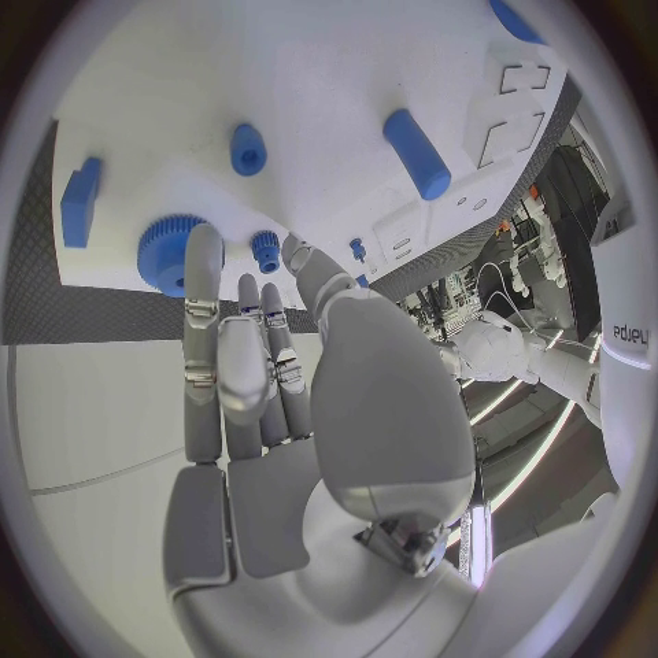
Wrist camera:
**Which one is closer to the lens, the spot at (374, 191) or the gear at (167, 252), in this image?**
The gear at (167, 252).

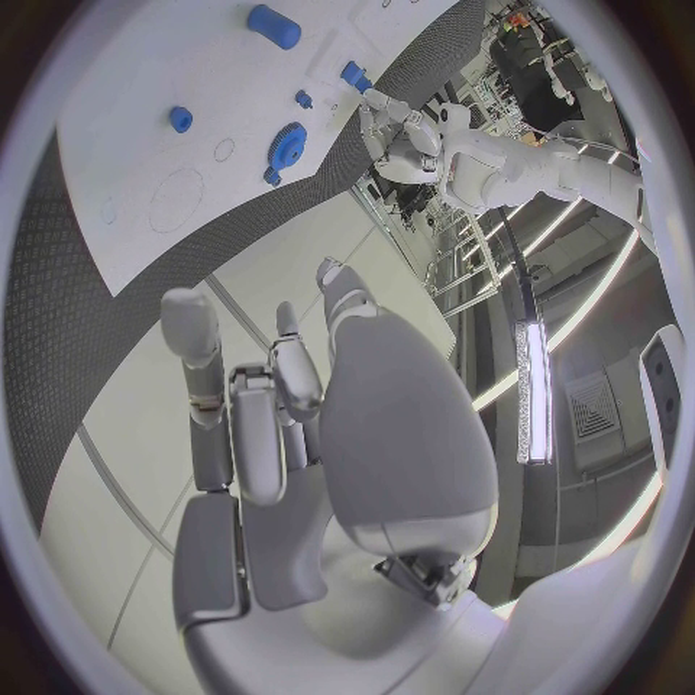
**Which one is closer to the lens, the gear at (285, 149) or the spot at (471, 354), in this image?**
The gear at (285, 149).

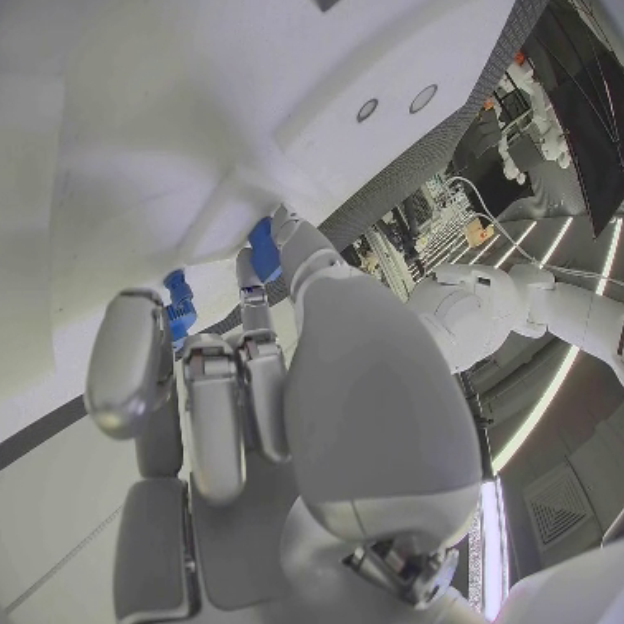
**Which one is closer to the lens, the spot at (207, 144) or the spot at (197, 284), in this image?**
The spot at (207, 144).

